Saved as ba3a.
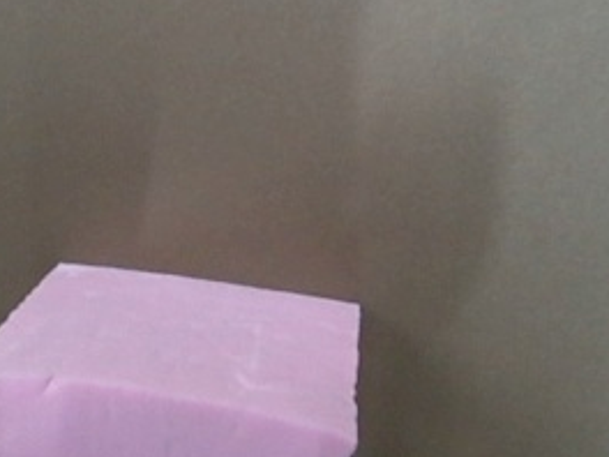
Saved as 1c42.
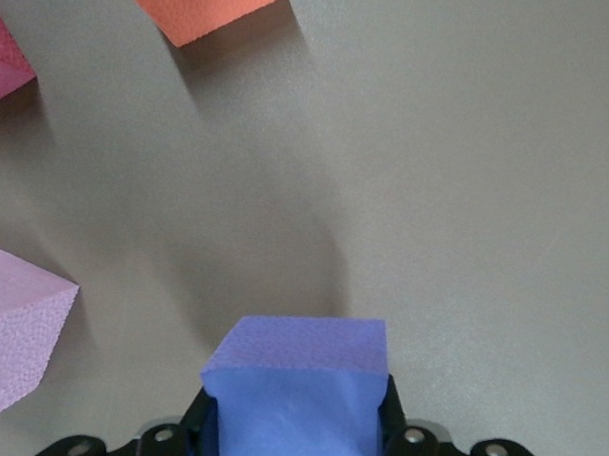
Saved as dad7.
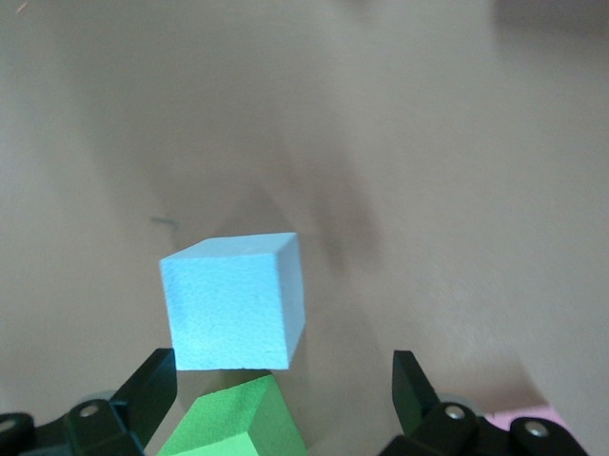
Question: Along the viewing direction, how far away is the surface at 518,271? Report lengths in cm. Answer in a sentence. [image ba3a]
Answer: The range from the camera to the surface at 518,271 is 19 centimeters.

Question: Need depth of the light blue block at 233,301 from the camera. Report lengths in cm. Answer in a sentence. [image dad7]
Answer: The range from the camera to the light blue block at 233,301 is 17 centimeters.

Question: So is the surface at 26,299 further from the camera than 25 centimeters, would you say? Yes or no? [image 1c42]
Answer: no

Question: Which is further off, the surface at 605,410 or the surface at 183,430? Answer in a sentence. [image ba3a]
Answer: In terms of distance to the camera, between the surface at 605,410 and the surface at 183,430 the larger belongs to the surface at 605,410.

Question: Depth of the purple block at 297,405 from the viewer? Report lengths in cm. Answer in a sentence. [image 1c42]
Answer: The purple block at 297,405 has a depth from the camera of 13 centimeters.

